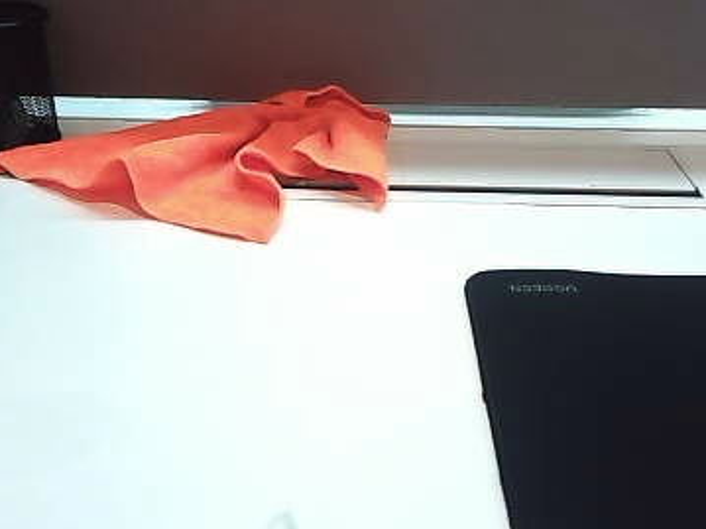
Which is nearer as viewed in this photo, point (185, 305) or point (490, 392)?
point (490, 392)

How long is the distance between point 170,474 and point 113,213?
10.41 inches

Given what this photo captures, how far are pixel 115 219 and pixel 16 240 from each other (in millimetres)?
60

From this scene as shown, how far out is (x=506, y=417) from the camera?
1.268 feet

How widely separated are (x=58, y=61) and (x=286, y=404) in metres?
0.435

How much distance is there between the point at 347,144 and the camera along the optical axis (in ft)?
2.060

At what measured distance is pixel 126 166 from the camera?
22.62 inches

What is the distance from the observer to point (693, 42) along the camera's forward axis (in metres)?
0.679

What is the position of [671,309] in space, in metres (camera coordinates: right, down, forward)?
(0.168, 0.024, 0.468)

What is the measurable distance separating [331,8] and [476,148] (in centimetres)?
15.6

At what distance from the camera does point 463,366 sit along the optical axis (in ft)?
1.403

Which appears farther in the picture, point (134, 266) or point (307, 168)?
point (307, 168)

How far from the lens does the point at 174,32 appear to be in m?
0.696

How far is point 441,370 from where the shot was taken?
42.4cm

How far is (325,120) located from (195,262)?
185mm

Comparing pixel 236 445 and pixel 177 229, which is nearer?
pixel 236 445

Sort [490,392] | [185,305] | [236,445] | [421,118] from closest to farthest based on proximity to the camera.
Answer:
[236,445] < [490,392] < [185,305] < [421,118]

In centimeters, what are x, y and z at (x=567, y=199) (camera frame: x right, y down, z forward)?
(14.6, -4.4, 60.3)

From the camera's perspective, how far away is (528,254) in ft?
1.741

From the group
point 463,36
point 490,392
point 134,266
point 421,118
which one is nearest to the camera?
point 490,392

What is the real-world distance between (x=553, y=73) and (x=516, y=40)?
0.042 meters

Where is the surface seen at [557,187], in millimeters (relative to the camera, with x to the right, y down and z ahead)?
(144, -54, 620)

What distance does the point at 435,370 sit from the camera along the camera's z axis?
0.424 meters
